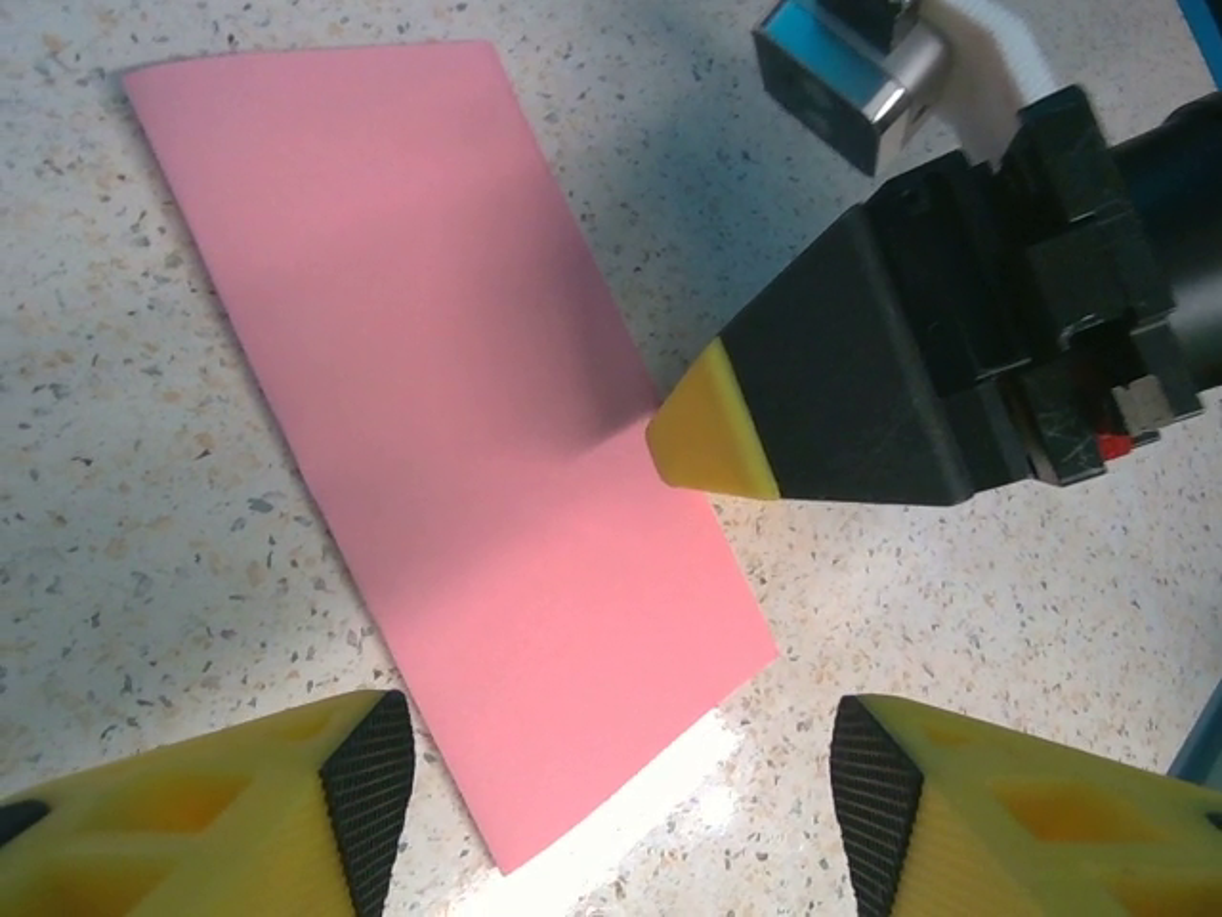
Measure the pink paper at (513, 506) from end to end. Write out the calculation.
True size ≈ 20.4 cm
Endpoints: (300, 52), (637, 769)
Size in pixels = √((637 − 300)² + (769 − 52)²) = 792 px
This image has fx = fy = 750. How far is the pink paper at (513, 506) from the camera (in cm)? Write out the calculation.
Distance = focal length × true size / size in pixels = 750 × 20.4 / 792 = 19.3 cm
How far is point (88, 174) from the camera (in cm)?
16.0
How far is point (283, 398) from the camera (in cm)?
17.0
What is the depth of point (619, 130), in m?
0.230
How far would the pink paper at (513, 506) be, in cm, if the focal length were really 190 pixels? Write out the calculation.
Distance = focal length × true size / size in pixels = 190 × 20.4 / 792 = 4.9 cm
